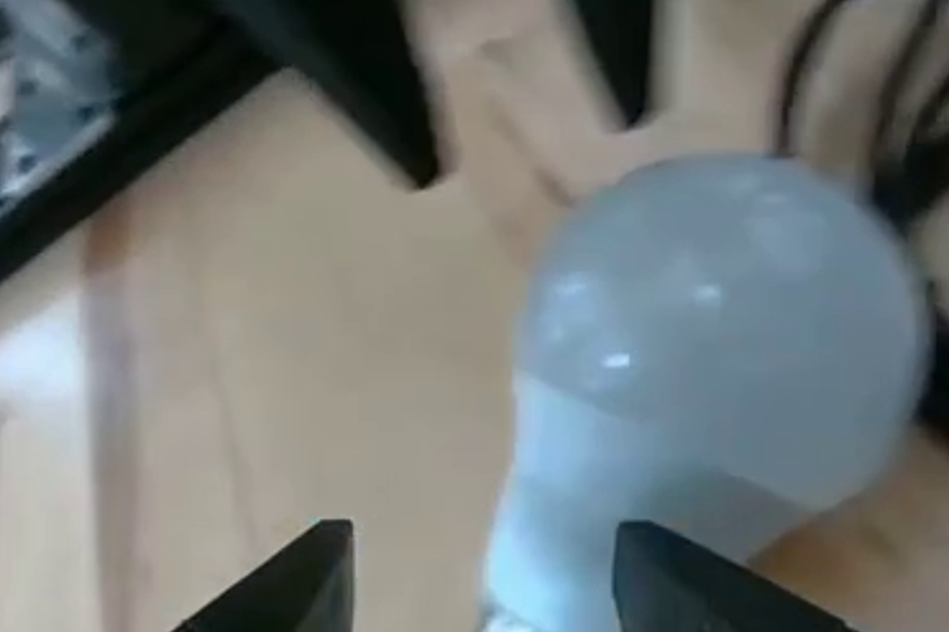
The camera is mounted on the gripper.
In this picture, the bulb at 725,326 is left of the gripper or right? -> Going by the photo, right.
